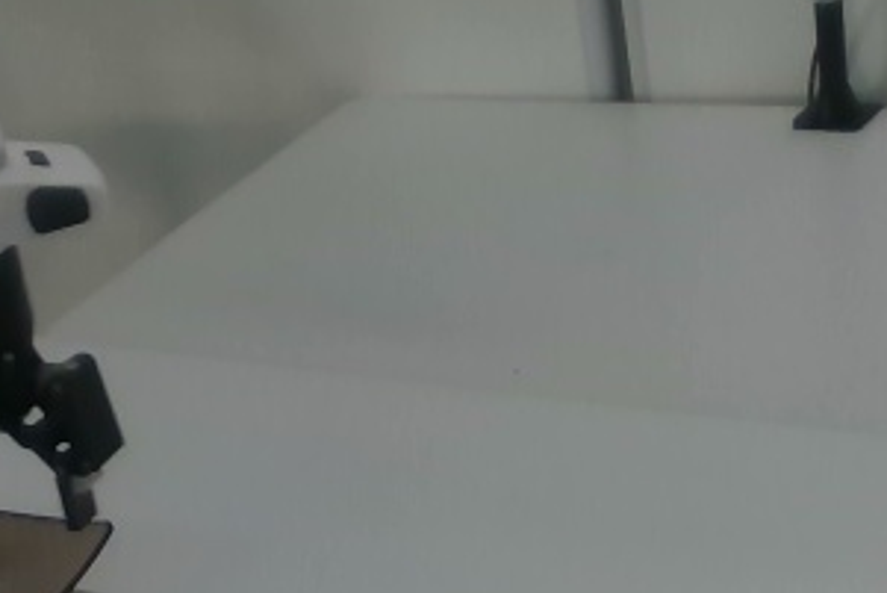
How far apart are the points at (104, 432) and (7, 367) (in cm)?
6.3
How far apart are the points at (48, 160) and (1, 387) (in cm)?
12.4
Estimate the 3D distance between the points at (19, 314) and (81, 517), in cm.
12.2
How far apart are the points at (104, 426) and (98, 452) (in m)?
0.016
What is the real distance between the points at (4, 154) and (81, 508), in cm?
19.9
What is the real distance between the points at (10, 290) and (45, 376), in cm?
4.9
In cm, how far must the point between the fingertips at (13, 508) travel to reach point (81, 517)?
5.3
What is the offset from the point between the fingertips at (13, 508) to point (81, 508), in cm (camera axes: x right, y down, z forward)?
4.5, 0.0, -3.1
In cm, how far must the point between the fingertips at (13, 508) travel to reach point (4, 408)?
8.6
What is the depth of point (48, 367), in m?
0.947
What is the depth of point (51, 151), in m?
0.936
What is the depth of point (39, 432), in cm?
96.3
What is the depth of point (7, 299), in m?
0.929
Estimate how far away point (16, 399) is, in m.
0.955
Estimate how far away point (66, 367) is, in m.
0.941
